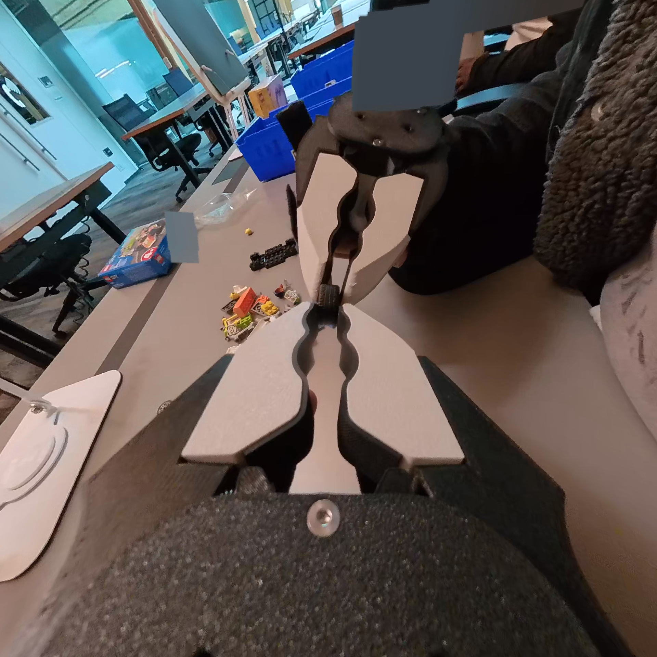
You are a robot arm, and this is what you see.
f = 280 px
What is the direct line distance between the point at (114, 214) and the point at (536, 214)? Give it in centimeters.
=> roughly 531.3 cm
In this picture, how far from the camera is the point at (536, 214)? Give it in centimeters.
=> roughly 28.3 cm
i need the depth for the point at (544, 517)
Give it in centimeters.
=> roughly 5.3 cm
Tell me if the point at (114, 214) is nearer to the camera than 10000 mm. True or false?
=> true
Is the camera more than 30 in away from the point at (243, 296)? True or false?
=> false
